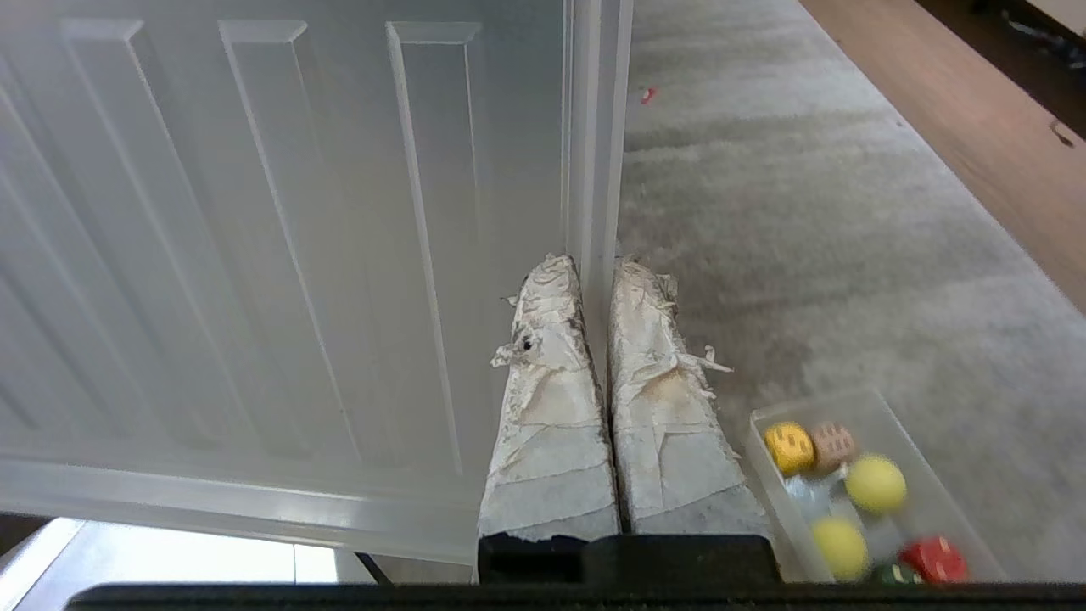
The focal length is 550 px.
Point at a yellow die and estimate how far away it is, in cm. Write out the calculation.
Location: (789, 446)
Edges: (771, 456), (809, 437)
Size in the image = √((809 - 771)² + (456 - 437)²) = 42 px
Physical size ≈ 5.3 cm
Depth = focal length × physical size / size in the image = 550 × 5.3 / 42 = 69.4 cm
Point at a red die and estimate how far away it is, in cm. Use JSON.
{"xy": [931, 558], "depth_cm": 58.9}
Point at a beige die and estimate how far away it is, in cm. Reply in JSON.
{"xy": [833, 443], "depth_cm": 66.9}
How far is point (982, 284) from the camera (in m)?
0.871
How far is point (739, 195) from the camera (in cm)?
101.9
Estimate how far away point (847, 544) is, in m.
0.594
